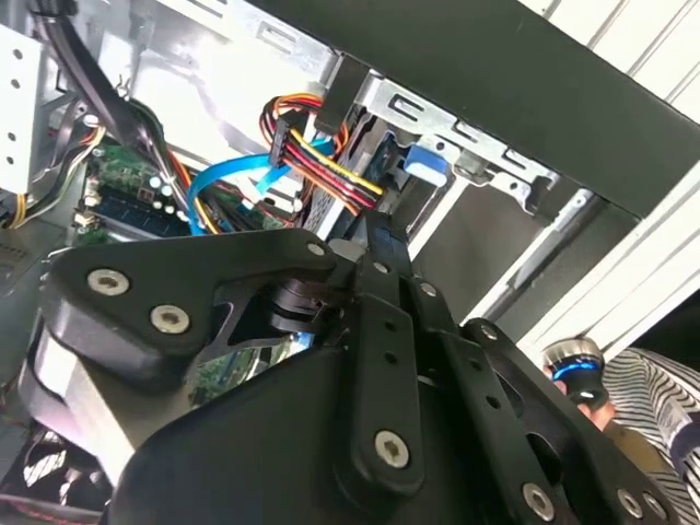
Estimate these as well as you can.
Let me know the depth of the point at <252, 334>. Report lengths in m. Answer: Maybe 0.104 m.
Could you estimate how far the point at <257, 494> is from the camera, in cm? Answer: Somewhere near 5.6 cm.
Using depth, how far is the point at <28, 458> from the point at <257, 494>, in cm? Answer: That's roughly 38.0 cm.
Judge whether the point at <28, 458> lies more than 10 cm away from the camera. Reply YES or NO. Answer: YES
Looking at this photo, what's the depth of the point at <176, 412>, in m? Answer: Its depth is about 0.068 m.
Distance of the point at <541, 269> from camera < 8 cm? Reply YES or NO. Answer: NO
